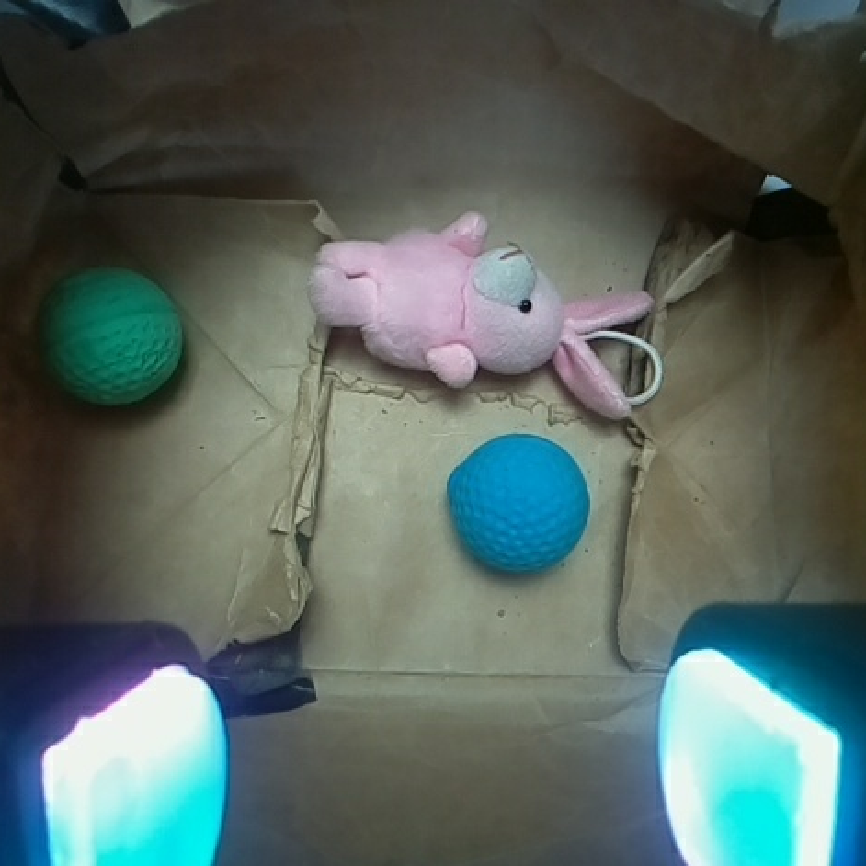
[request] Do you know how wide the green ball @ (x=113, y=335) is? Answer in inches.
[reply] In reality, the green ball @ (x=113, y=335) is 1.5 in wide.
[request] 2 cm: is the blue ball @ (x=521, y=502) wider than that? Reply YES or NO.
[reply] YES
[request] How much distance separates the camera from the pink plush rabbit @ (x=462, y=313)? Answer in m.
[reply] The depth of the pink plush rabbit @ (x=462, y=313) is 0.180 m.
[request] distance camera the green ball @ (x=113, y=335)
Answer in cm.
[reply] Along the camera's viewing axis, the green ball @ (x=113, y=335) is 17.0 cm out.
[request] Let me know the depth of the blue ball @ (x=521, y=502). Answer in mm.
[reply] The z-distance from the camera to the blue ball @ (x=521, y=502) is 174 mm.
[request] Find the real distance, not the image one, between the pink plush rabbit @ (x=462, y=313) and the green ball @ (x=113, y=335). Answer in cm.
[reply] The pink plush rabbit @ (x=462, y=313) and the green ball @ (x=113, y=335) sit about 10.1 cm from each other.
